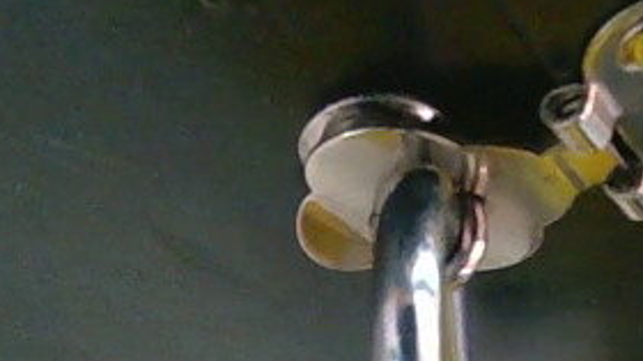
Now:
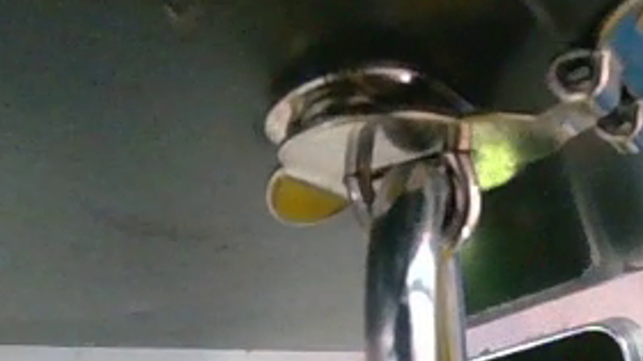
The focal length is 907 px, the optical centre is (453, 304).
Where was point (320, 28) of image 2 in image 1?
moved
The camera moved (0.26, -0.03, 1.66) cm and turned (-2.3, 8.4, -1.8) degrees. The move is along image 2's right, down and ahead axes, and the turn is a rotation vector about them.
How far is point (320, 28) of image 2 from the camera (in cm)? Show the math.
Same point in image 1: it moved, so can't triangulate
Estimated depth ≈ 6.0 cm
